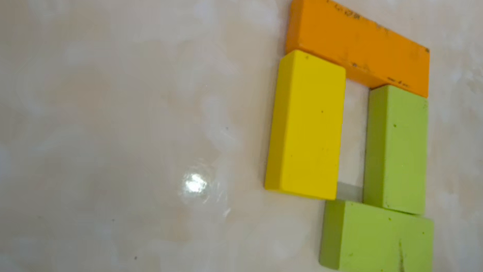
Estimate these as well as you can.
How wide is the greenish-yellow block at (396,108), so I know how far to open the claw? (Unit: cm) 3.3
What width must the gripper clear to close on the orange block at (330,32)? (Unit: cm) 3.1
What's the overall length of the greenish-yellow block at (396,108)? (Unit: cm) 5.9
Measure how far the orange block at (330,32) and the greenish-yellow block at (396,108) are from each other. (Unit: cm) 5.1
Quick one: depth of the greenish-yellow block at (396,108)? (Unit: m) 0.181
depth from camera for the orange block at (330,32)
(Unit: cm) 16.8
